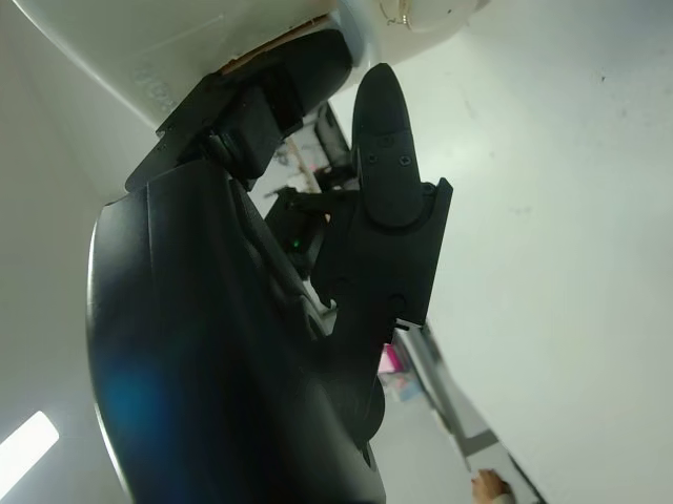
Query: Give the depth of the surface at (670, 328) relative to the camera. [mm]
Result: 101mm.
